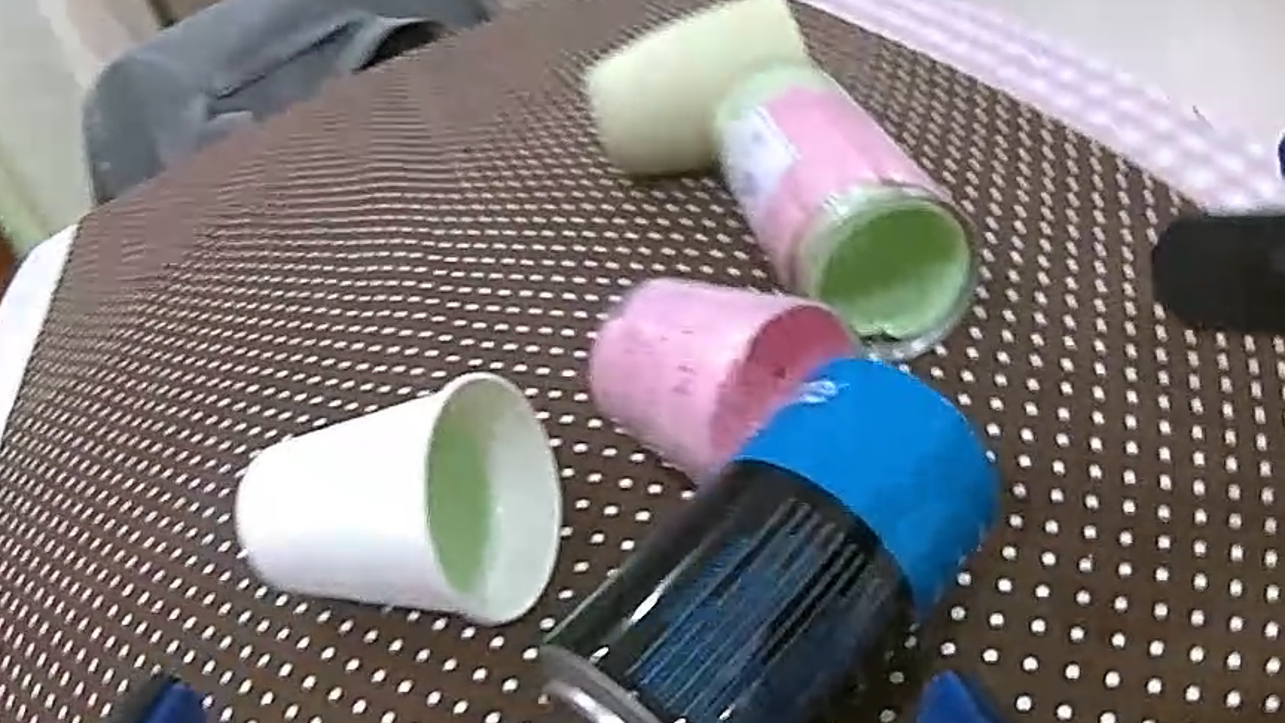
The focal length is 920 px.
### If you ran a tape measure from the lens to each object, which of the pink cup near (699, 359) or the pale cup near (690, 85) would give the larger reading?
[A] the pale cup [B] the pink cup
[A] the pale cup

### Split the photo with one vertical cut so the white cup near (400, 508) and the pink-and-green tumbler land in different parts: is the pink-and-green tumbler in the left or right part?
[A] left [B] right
[B] right

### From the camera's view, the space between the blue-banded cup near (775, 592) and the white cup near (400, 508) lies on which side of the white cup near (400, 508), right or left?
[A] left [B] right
[B] right

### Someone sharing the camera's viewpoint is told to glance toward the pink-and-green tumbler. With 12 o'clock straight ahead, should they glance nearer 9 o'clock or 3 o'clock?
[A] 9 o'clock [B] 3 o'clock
[B] 3 o'clock

